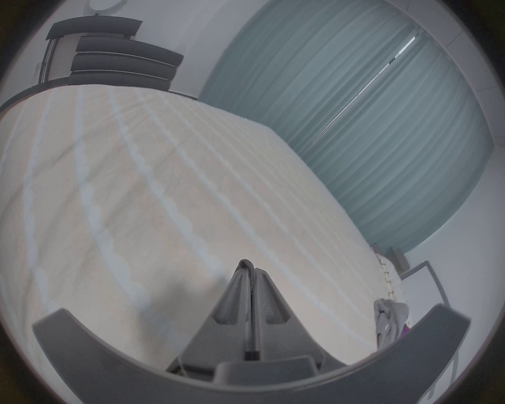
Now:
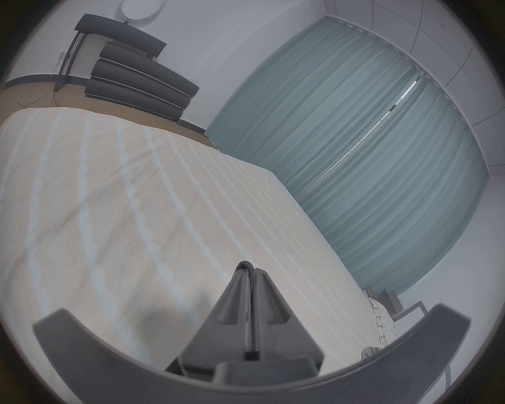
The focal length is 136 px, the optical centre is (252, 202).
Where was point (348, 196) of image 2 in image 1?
[352, 148]
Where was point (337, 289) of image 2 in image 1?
[346, 235]
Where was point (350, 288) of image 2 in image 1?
[359, 239]
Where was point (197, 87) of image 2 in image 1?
[182, 56]
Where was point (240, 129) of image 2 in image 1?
[233, 91]
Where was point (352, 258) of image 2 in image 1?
[359, 213]
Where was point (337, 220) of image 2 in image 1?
[343, 173]
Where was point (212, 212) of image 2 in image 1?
[208, 146]
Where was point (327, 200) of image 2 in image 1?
[331, 154]
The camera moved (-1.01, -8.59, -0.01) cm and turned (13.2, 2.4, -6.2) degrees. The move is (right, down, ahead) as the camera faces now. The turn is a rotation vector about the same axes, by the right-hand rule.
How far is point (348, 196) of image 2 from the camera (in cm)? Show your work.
Match in image 1: (352, 148)
Lens distortion: too large to triangulate
Depth by eye: about 112.3 cm
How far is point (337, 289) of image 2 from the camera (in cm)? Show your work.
Match in image 1: (346, 235)
Lens distortion: too large to triangulate
Depth by eye: about 47.1 cm
